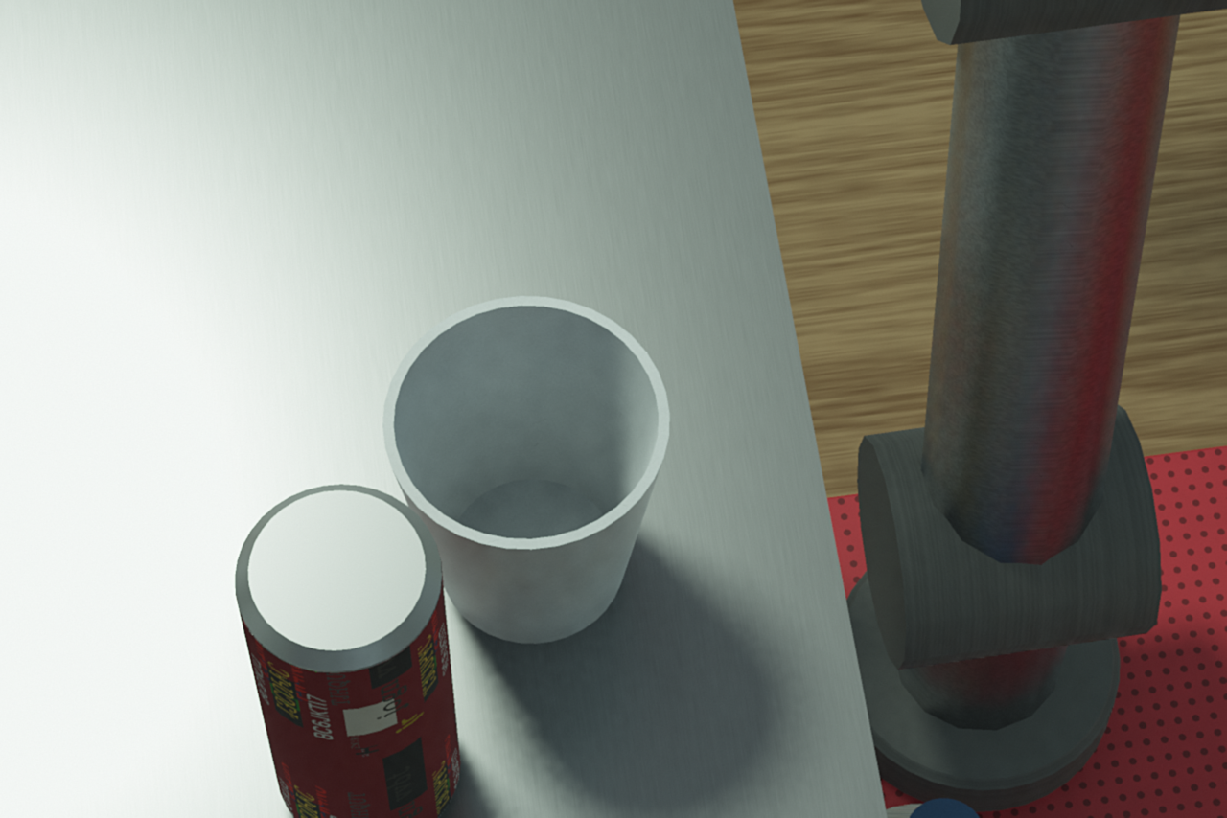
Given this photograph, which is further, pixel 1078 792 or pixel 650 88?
pixel 1078 792

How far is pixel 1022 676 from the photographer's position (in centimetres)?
152.6

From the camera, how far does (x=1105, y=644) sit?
1.595 meters

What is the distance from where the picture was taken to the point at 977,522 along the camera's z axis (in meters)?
1.414

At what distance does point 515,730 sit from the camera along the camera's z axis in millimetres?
986

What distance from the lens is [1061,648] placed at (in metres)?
1.532

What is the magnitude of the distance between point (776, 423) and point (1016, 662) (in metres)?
0.502

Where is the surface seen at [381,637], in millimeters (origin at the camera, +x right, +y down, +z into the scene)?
(-58, 58, 853)

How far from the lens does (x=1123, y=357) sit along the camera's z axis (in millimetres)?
1352

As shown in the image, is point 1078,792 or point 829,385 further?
point 829,385

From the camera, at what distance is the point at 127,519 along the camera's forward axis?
1.018m

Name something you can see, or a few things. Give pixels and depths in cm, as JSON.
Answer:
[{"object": "can", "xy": [351, 654], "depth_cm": 85.2}]

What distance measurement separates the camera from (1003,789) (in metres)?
1.565

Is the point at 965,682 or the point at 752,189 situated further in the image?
the point at 965,682

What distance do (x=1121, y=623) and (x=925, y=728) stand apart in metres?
0.149

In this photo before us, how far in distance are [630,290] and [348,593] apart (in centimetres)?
22.6

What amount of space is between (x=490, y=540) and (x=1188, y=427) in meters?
1.608

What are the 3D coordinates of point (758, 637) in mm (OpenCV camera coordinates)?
(43, 67, 1000)
